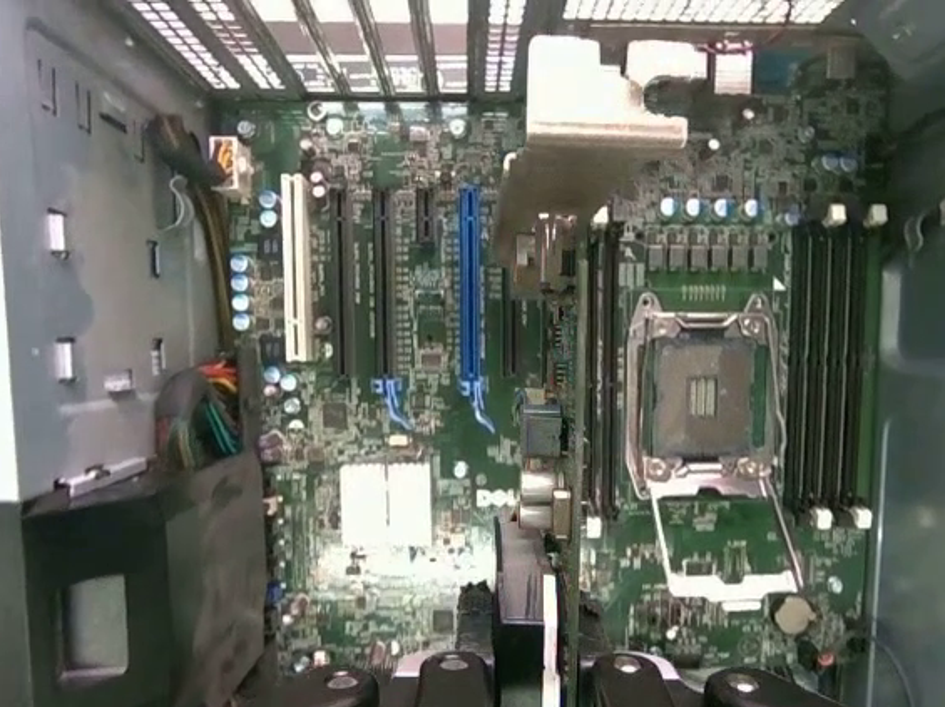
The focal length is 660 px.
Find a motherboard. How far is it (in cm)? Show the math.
Pixel: (733, 293)
Edges: (264, 365), (874, 358)
Size in the image = sqrt((874 - 264)^2 + (365 - 358)^2) = 610 px
Real size: about 30.4 cm
Depth = focal length * real size / size in the image = 660 * 30.4 / 610 = 32.9 cm
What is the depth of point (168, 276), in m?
0.27
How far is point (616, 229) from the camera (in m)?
0.31
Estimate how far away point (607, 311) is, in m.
0.32
